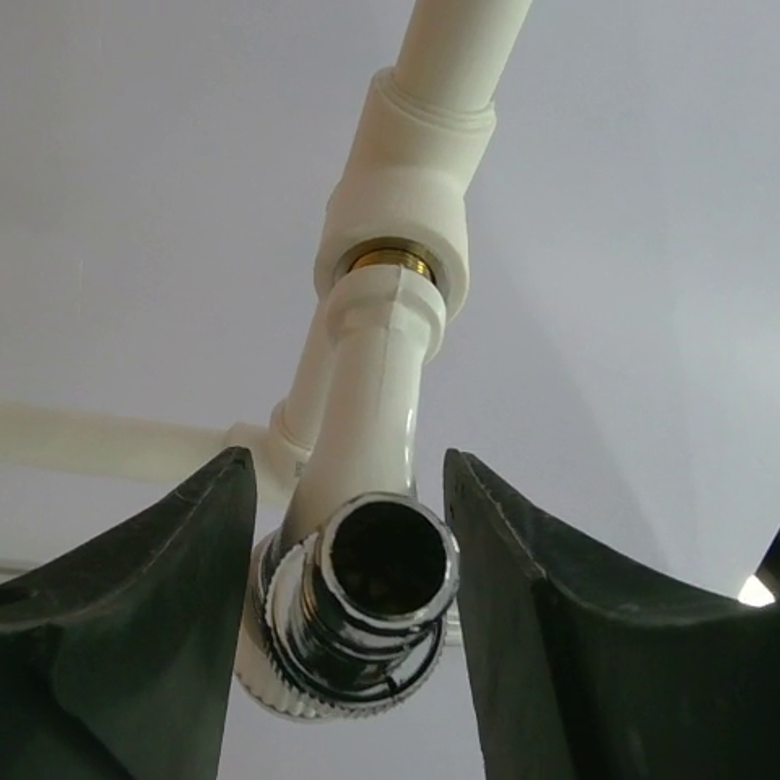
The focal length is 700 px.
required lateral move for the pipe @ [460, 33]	right
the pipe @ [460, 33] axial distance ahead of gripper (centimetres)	8
